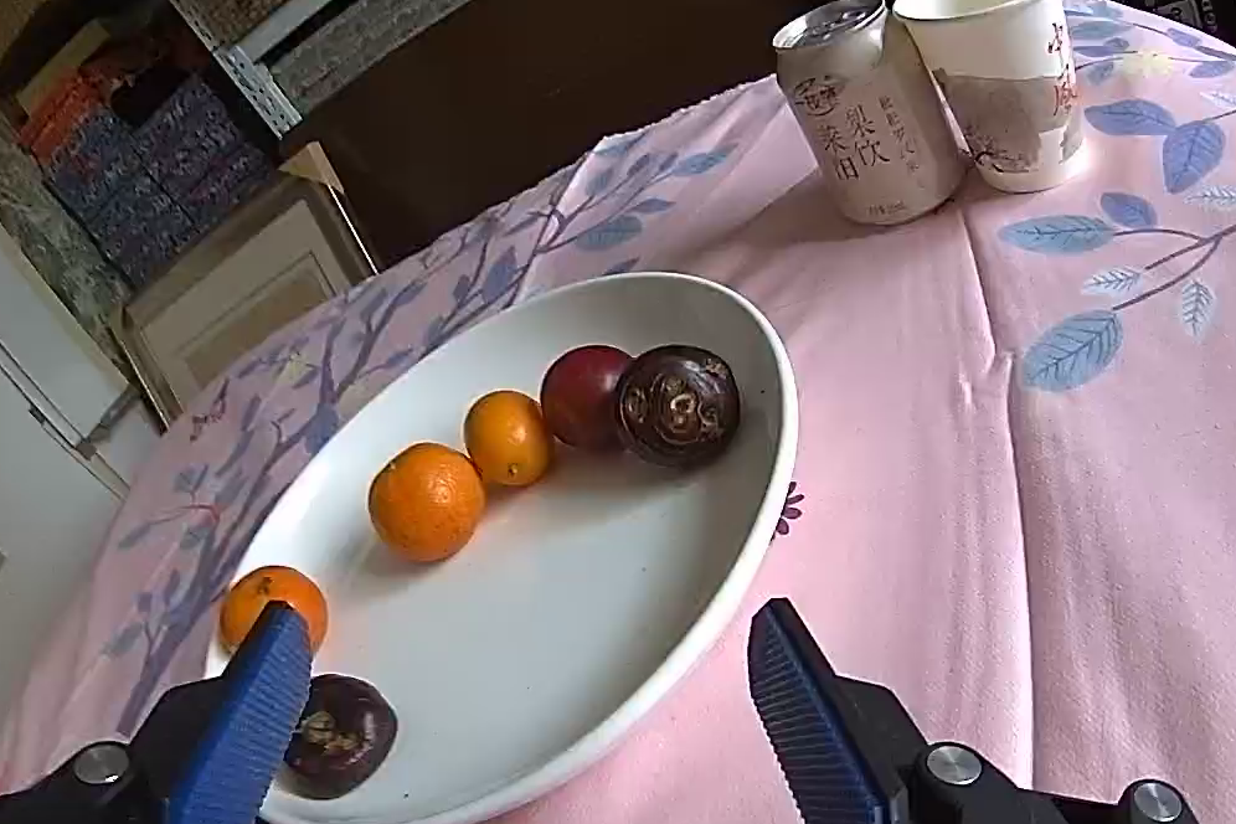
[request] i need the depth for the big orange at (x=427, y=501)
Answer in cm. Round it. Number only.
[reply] 28
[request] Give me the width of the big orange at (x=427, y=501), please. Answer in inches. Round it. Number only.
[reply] 2
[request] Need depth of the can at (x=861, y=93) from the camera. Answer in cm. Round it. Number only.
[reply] 26
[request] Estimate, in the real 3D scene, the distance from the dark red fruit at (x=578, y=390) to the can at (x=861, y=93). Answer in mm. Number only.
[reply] 164
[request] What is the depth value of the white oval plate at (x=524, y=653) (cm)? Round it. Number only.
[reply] 24
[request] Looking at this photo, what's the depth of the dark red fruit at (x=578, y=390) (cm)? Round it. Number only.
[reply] 27
